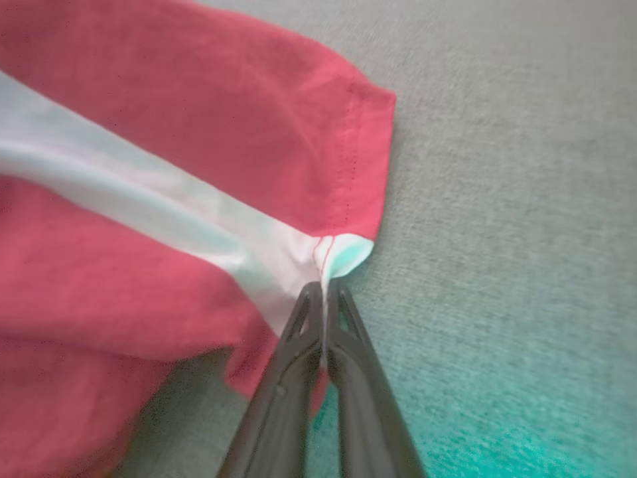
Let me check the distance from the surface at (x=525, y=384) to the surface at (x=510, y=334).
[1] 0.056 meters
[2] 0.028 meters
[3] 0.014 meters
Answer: 3
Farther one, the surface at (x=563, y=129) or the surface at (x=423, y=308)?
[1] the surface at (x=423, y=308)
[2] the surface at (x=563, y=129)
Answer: 2
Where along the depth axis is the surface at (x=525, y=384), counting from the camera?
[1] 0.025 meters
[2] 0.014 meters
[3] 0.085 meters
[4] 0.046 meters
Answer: 3
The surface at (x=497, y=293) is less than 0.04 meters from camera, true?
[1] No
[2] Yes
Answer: 1
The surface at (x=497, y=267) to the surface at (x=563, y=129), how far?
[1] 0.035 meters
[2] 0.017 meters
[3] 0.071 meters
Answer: 3
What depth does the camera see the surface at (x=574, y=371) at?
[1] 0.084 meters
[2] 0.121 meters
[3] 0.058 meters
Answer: 1
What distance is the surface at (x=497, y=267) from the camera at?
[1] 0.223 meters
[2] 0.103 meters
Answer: 2
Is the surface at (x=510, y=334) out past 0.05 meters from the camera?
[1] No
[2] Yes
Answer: 2
